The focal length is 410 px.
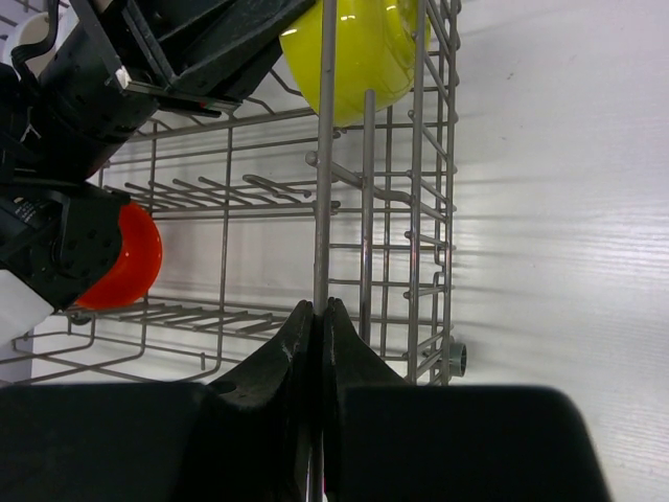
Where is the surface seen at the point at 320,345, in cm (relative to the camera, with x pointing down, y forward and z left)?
(2.5, 11.4, 0.4)

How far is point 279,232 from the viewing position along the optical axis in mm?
406

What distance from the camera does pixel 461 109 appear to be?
0.344m

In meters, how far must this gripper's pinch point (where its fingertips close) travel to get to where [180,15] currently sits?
0.153

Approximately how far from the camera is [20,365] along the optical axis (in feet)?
2.030

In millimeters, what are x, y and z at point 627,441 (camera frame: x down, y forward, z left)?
(133, 290, -207)

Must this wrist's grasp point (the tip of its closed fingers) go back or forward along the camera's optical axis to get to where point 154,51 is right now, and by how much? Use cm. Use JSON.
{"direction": "forward", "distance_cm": 3.9}

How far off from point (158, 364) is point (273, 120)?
30.9 cm

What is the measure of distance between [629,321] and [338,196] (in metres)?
0.247

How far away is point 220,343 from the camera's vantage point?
17.20 inches

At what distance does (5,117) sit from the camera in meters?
0.210

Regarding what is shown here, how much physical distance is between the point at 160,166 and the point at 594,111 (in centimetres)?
43.9

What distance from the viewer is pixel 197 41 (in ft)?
0.637

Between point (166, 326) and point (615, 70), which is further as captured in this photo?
point (166, 326)

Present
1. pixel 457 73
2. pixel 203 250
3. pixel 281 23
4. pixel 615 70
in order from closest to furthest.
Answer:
pixel 281 23 < pixel 615 70 < pixel 457 73 < pixel 203 250

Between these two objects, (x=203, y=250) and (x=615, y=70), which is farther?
(x=203, y=250)

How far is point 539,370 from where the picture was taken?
0.315 m

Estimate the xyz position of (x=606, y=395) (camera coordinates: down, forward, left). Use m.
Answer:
(0.103, 0.296, -0.196)

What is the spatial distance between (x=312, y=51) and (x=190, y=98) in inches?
2.60

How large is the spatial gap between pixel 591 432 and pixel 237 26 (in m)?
0.348

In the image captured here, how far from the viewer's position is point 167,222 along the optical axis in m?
0.476

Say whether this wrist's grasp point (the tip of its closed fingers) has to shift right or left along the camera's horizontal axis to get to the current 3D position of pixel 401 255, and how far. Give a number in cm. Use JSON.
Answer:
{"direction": "right", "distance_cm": 6.2}

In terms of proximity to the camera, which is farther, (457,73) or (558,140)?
(457,73)

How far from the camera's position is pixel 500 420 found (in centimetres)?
3.2

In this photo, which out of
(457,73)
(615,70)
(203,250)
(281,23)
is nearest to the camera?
(281,23)

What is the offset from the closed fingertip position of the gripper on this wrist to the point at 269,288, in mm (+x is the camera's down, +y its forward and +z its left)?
(15, 263, 62)

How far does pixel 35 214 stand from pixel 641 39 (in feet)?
1.378
